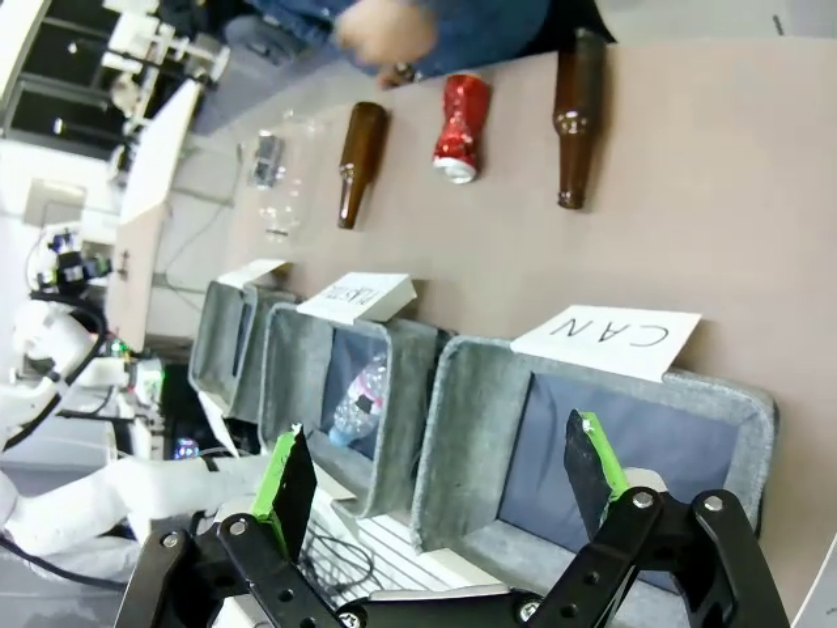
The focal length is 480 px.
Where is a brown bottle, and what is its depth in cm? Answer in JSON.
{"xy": [368, 124], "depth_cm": 66.2}
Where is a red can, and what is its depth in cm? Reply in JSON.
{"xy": [466, 90], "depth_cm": 52.2}
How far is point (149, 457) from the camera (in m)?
1.790
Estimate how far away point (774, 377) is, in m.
0.306
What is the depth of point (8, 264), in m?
3.900
